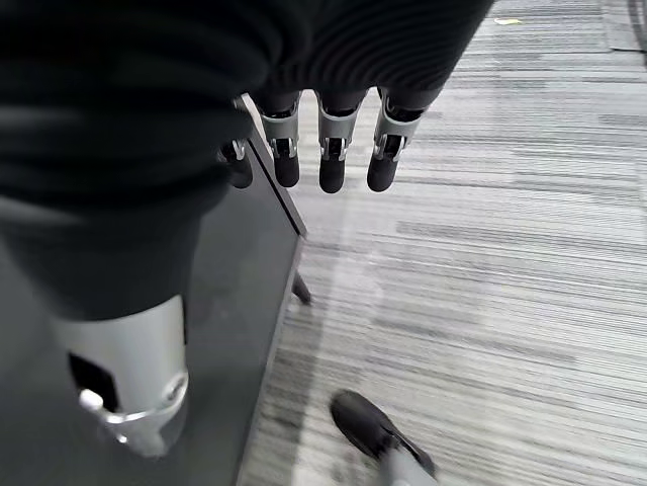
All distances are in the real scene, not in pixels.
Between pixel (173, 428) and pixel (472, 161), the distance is 0.793 metres.
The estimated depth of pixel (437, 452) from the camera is 0.517 metres.
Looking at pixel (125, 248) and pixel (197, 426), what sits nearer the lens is pixel (125, 248).
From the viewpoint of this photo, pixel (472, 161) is 0.716 metres away.
